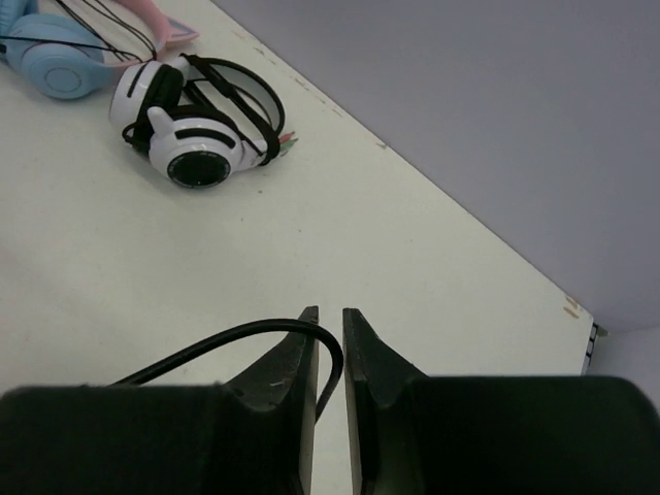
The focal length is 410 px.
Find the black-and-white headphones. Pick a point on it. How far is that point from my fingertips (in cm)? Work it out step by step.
Where the fingertips would meet: pixel (329, 314), depth ≈ 14.9 cm
Black-and-white headphones: pixel (193, 143), depth ≈ 40.8 cm
Ahead = object depth - fingertip depth = 40.8 - 14.9 = 25.9 cm
Right of the fingertips ≈ -14.1 cm
Down from the fingertips ≈ -13.1 cm
Total distance = sqrt(ahead^2 + right^2 + down^2) = sqrt(25.9^2 + (-14.1)^2 + (-13.1)^2) = 32.3 cm
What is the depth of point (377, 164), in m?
0.61
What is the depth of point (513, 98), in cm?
48.3
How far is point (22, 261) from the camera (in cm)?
38.9
